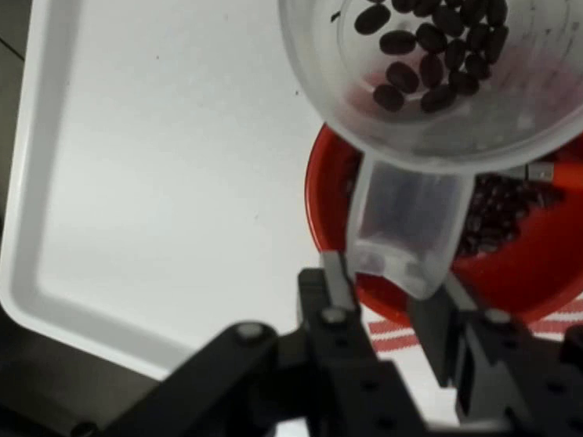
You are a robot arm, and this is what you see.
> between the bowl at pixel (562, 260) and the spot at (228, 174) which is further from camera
the spot at (228, 174)
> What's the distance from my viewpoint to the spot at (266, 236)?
0.410 m
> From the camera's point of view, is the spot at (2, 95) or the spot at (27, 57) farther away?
the spot at (2, 95)
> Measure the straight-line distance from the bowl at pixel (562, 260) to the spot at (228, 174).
0.217 m
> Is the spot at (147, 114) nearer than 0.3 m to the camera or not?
no
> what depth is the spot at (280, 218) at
0.403 m
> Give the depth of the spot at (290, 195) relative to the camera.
0.396 m
